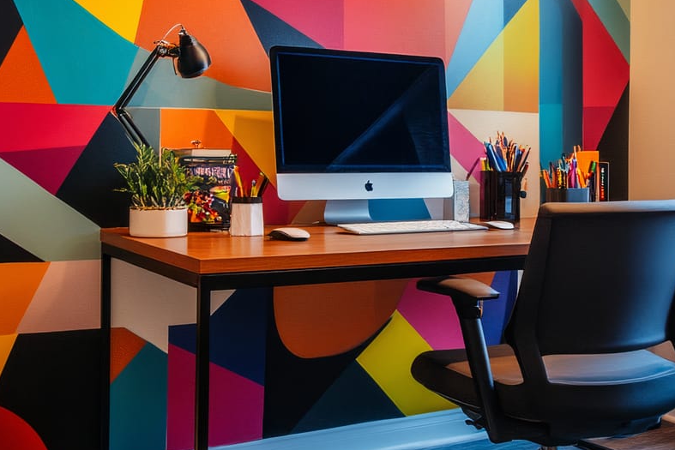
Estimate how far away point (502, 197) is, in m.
2.752
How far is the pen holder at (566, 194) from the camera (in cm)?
262.7
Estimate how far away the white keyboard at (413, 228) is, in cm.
231.6
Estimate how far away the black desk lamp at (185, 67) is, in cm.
221.3
